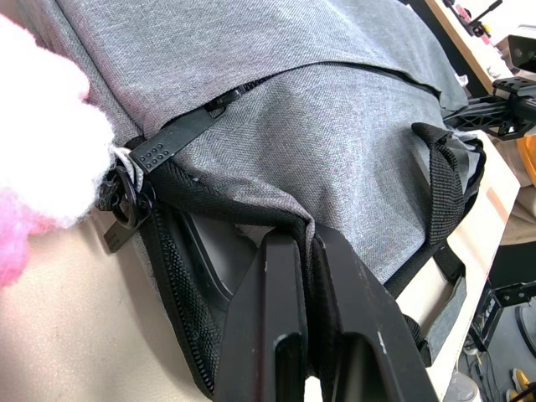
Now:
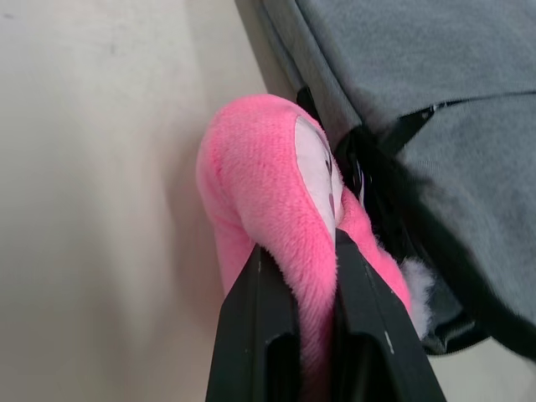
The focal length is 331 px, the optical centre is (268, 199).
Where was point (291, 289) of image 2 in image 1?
moved
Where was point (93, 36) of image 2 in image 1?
out of view
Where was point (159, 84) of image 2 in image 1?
out of view
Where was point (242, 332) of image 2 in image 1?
on the gripper
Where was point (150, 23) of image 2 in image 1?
out of view
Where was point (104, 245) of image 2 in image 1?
out of view
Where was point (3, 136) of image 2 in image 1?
out of view
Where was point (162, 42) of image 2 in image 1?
out of view
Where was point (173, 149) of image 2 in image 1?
out of view
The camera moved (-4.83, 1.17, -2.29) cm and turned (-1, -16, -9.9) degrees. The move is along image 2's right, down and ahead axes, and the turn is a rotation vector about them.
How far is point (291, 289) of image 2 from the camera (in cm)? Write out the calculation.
Match in image 1: it moved, so can't triangulate
Depth by eye ≈ 6.3 cm
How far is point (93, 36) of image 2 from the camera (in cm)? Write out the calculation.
Match in image 1: out of view, so can't triangulate
Depth by eye ≈ 13.2 cm
